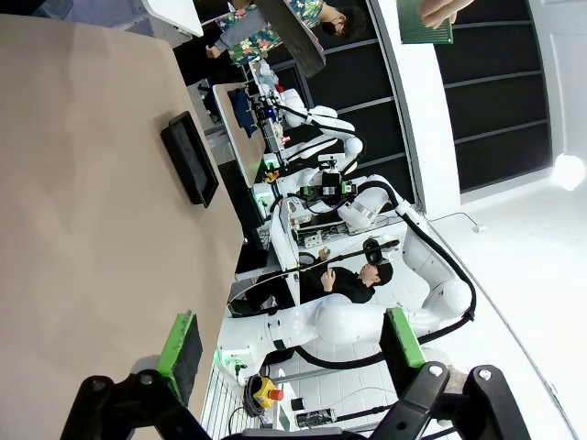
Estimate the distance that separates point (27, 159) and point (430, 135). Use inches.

188.1 in.

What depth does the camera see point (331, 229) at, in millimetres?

4947 mm.

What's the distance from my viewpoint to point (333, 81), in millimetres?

4292 mm.

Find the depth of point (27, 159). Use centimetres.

24.7 cm.

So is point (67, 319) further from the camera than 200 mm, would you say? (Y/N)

Y.

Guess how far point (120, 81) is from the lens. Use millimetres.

461 mm.

